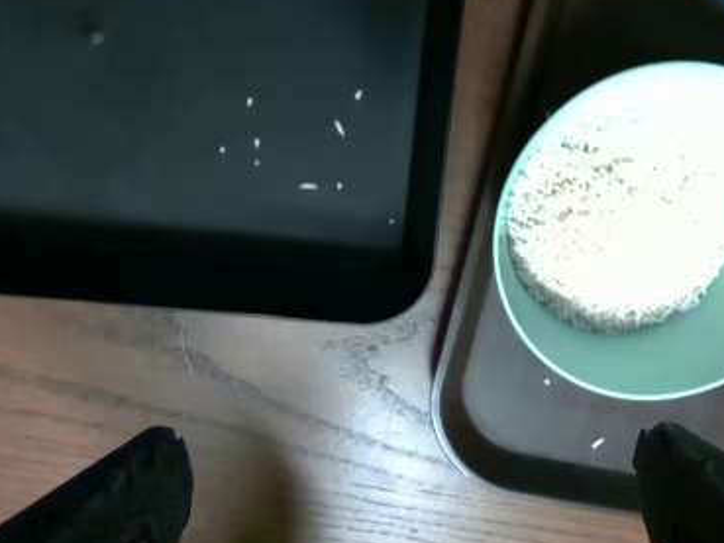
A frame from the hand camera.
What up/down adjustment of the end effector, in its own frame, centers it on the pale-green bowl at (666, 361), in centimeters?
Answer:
down: 8.1
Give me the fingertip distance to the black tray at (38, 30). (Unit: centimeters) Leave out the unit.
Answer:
22.6
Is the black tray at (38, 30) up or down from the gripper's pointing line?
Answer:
up
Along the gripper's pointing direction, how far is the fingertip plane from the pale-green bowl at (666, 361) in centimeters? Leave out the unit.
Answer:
13.0
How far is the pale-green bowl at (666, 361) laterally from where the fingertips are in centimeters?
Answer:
right: 10.1
